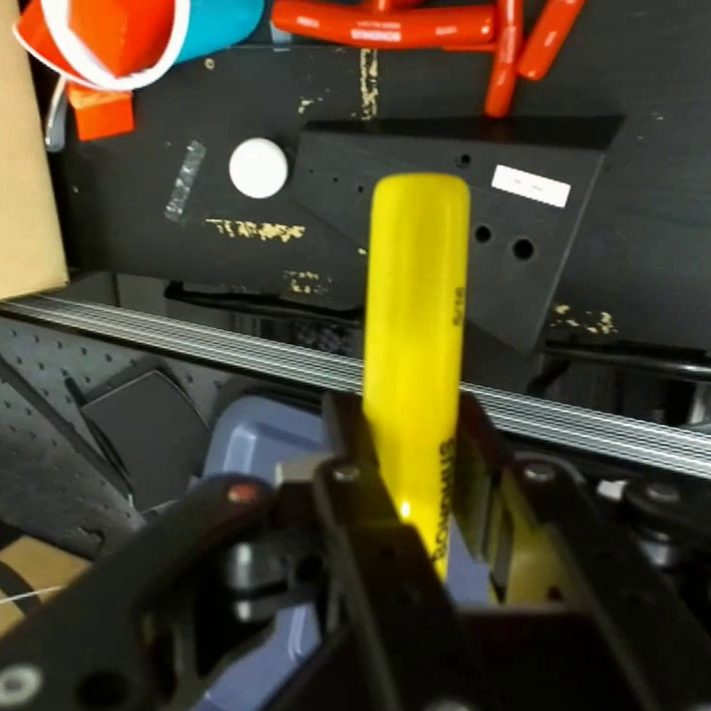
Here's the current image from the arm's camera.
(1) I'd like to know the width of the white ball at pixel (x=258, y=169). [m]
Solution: 0.041 meters
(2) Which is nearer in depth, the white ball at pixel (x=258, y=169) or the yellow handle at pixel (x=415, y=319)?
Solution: The yellow handle
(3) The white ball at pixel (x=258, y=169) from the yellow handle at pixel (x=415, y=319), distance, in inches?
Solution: 14.8 inches
